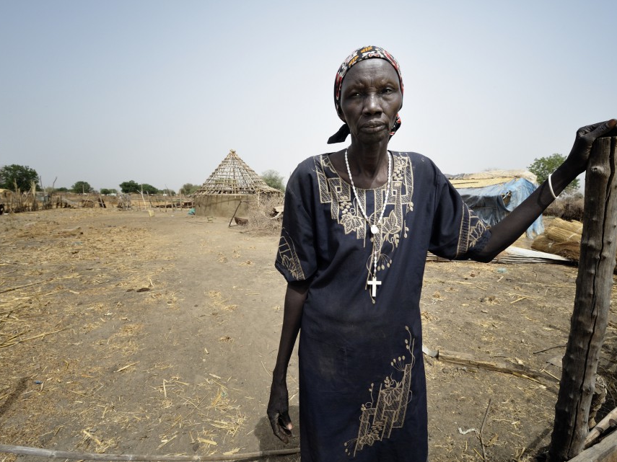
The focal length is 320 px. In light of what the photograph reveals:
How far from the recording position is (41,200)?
1076 inches

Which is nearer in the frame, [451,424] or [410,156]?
[410,156]

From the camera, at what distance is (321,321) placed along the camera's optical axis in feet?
3.89

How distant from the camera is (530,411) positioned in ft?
8.76

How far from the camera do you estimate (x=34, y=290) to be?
573 cm

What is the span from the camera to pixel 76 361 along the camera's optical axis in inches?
145

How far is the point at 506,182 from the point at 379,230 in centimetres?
1378

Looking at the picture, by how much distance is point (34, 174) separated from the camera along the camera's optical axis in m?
44.2

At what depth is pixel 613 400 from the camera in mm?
2781

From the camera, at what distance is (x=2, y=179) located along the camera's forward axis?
138ft

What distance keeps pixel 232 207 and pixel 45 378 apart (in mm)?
16089

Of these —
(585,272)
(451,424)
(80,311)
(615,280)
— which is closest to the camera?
(585,272)

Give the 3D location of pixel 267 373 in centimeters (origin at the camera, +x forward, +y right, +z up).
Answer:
(345, -43, -153)

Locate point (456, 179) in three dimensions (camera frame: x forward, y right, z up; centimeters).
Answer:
(1522, 725, 251)

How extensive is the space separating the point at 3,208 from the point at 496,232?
2732cm

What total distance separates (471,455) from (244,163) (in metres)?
21.9

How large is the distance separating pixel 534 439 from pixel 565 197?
25.0m

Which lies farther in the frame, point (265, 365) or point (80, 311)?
point (80, 311)

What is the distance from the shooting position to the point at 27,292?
5.59m

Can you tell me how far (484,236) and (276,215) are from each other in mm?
13011

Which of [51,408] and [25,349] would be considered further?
[25,349]

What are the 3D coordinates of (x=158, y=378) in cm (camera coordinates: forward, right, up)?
(337, -154, -152)

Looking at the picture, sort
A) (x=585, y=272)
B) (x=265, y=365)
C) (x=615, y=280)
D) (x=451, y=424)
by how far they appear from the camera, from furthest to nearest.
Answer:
(x=615, y=280), (x=265, y=365), (x=451, y=424), (x=585, y=272)
